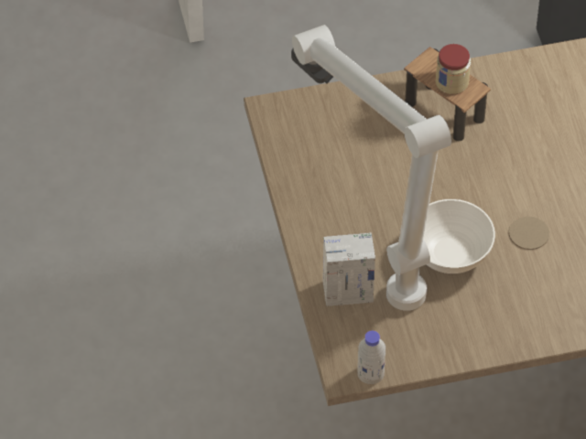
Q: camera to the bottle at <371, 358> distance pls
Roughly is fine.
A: Depth: 5.2 m.
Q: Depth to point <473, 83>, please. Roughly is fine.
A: Estimated at 5.7 m.
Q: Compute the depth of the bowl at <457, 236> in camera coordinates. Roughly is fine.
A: The depth is 5.5 m.
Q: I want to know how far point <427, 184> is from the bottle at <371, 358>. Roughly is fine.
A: I'd say 0.4 m.
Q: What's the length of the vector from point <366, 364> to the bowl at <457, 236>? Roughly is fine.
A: Estimated: 0.4 m.
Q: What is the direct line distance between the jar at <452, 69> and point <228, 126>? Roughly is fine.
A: roughly 1.2 m
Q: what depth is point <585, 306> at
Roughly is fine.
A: 5.4 m from the camera.
